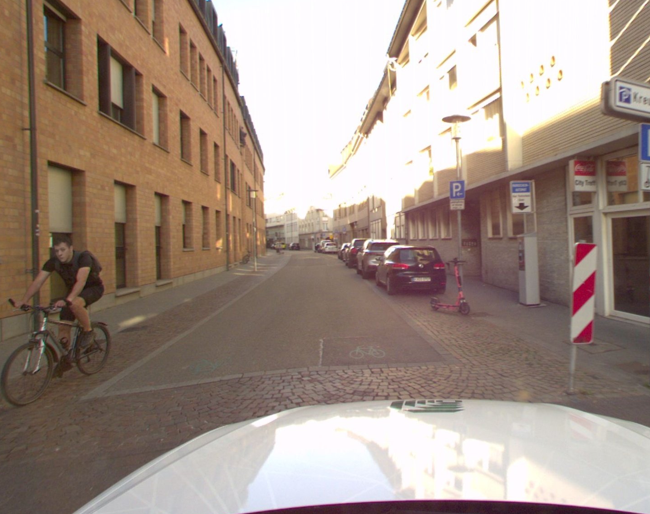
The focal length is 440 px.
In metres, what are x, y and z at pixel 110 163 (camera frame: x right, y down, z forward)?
(-5.69, -2.60, 13.65)

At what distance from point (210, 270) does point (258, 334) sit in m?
17.0

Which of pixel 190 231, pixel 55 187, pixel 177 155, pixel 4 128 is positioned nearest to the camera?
pixel 4 128

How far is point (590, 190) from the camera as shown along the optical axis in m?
7.54

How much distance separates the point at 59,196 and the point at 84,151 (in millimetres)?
1277

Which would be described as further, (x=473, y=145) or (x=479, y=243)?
(x=479, y=243)

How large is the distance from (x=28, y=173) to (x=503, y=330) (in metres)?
9.81

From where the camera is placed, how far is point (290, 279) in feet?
64.5

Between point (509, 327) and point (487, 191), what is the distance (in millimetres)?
7245

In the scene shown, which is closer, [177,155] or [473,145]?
[473,145]

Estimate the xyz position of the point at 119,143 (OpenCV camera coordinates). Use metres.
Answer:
(-5.70, -3.28, 14.22)

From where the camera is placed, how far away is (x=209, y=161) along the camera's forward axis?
24732 millimetres

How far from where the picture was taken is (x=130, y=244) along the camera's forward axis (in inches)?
610

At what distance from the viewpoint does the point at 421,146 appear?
67.4 feet

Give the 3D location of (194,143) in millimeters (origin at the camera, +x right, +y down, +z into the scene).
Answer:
(-5704, -5203, 21801)

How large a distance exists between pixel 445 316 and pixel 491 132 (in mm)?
7095

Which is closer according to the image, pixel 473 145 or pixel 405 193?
pixel 473 145

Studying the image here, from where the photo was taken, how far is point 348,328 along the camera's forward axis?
8.01m

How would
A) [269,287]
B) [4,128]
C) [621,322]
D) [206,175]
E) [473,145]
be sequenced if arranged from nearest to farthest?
[621,322] < [4,128] < [473,145] < [269,287] < [206,175]

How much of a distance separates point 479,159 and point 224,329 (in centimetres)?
893

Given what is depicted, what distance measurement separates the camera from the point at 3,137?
954cm

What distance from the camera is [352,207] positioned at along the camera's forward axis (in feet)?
197

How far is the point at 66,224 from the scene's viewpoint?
12177mm
